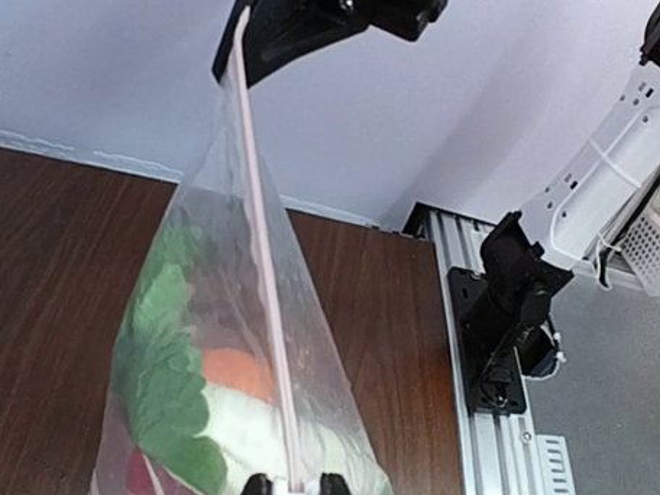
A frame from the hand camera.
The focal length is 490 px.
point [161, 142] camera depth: 25 in
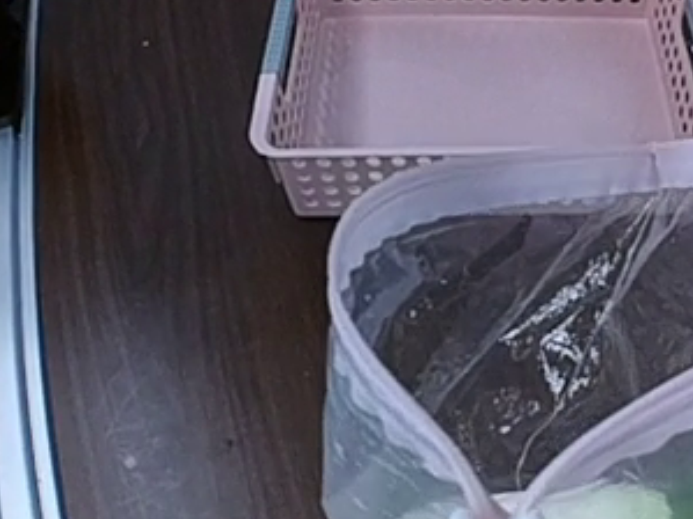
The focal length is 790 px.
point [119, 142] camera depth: 23 in
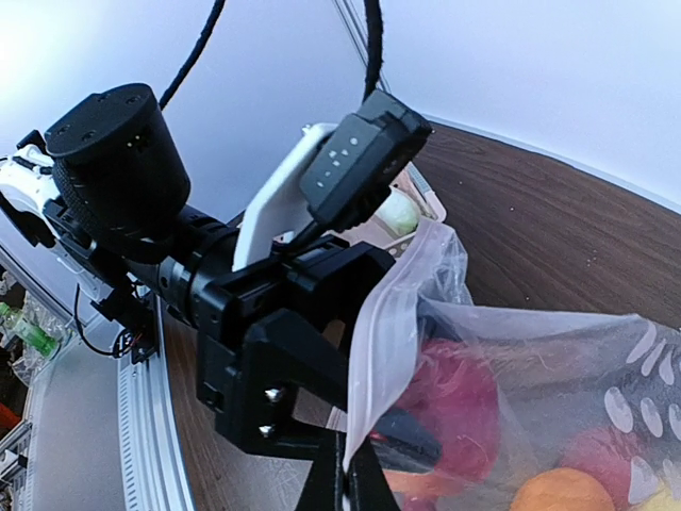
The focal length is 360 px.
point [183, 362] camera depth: 21 in
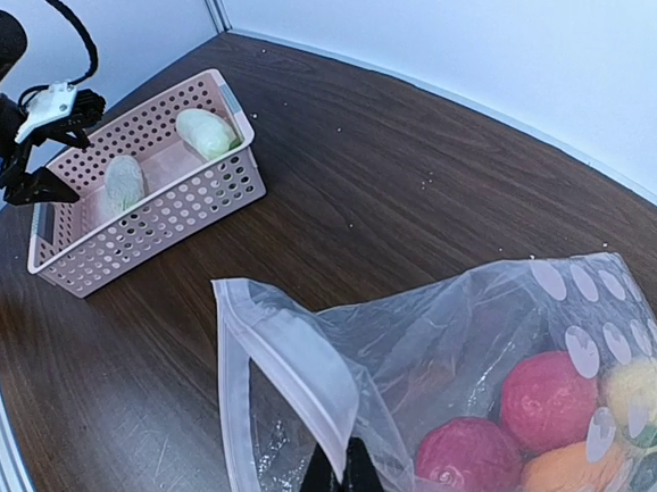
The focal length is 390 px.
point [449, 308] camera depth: 12 in
